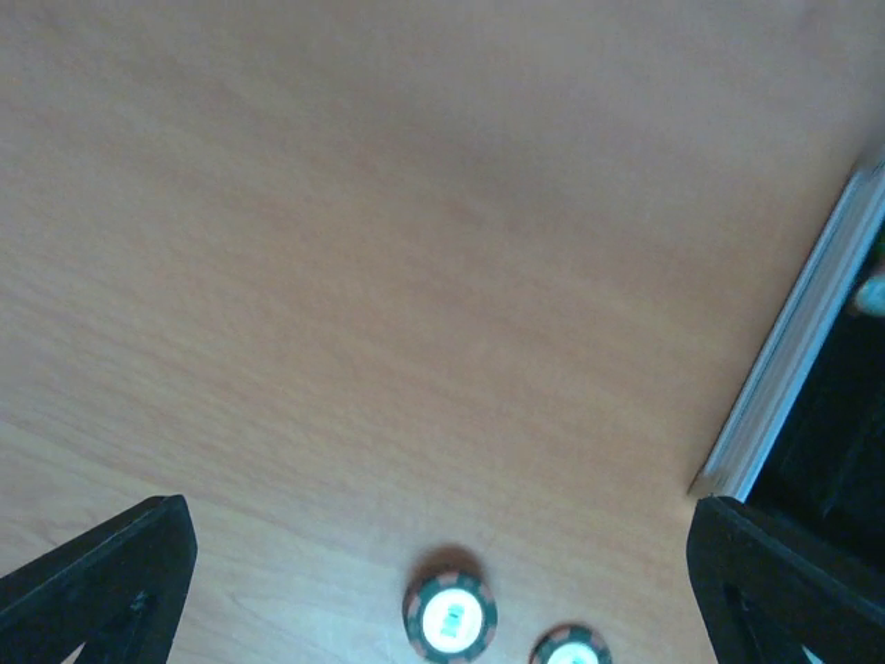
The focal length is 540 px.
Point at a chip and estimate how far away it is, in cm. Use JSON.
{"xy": [450, 612], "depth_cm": 23.2}
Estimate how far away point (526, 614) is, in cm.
25.0
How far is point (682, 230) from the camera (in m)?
0.27
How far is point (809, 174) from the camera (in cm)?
28.1
